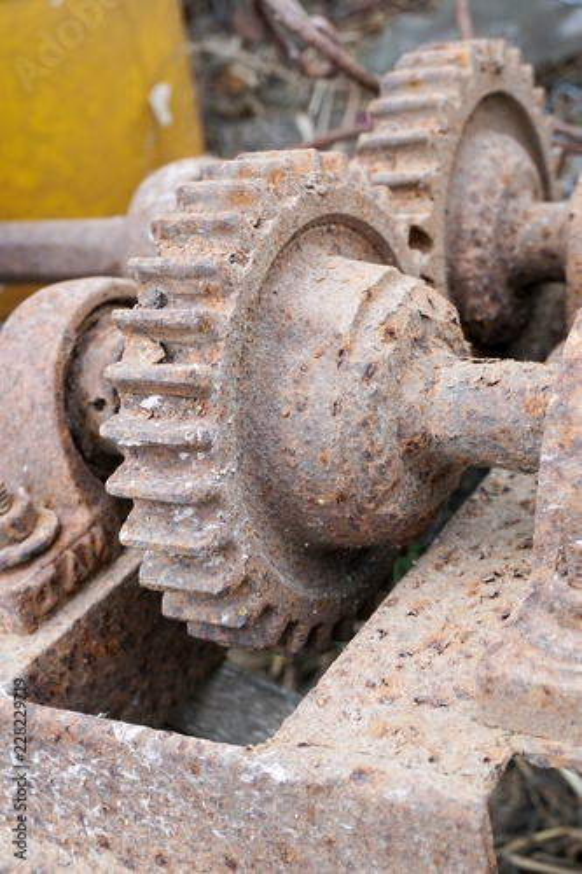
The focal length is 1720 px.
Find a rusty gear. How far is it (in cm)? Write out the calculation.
Position in the image: (214, 392)
Edges: (221, 640), (245, 158)
Apparent size = √((245 − 221)² + (640 − 158)²) = 483 px
Physical size ≈ 20.6 cm
Distance = focal length × physical size / apparent size = 1720 × 20.6 / 483 = 73.4 cm
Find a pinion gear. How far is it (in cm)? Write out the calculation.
Position in the image: (444, 159)
Edges: (451, 44), (472, 338)
Apparent size = √((472 − 451)² + (338 − 44)²) = 295 px
Physical size ≈ 16.5 cm
Distance = focal length × physical size / apparent size = 1720 × 16.5 / 295 = 96.2 cm
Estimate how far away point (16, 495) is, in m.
0.811
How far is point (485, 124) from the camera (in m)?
1.017
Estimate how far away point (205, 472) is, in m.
0.720
